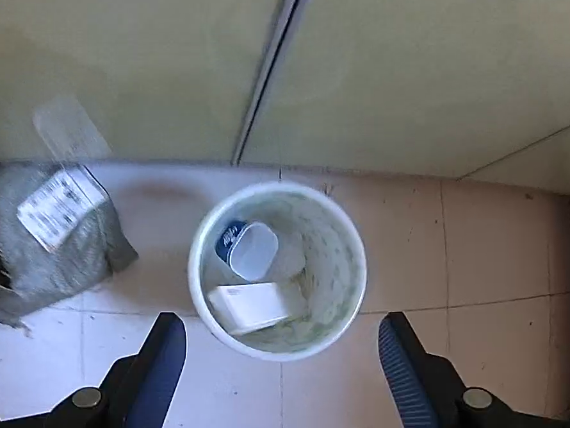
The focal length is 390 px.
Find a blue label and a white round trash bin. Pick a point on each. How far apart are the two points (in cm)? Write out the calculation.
Blue label: pixel (230, 238), depth ≈ 44.2 cm
White round trash bin: pixel (335, 278), depth ≈ 43.6 cm
Offset across the image ≈ 12.7 cm
Depth offset = 44.2 - 43.6 = 0.6 cm
Distance = sqrt(offset across the image^2 + depth offset^2) = sqrt(12.7^2 + 0.6^2) = 12.7 cm
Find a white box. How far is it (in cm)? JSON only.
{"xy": [250, 306], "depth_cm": 40.9}
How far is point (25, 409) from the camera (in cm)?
43.2
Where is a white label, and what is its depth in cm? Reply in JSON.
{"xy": [60, 206], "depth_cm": 44.9}
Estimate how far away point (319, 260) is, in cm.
46.2
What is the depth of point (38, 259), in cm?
42.7
